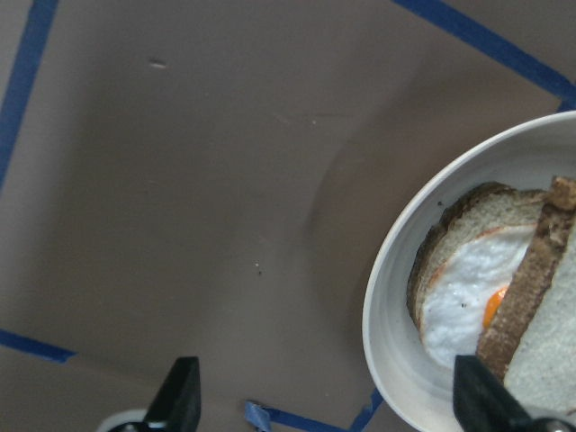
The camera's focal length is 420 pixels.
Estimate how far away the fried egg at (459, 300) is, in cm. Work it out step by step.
Physical size ≈ 7.7 cm
Edge pixels: (431, 357), (497, 227)
Size in pixels = √((497 - 431)² + (357 - 227)²) = 146 px
Depth = focal length × physical size / size in pixels = 420 × 7.7 / 146 = 22.2 cm
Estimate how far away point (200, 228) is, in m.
0.212
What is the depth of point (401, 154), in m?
0.209
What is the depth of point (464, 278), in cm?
21.0
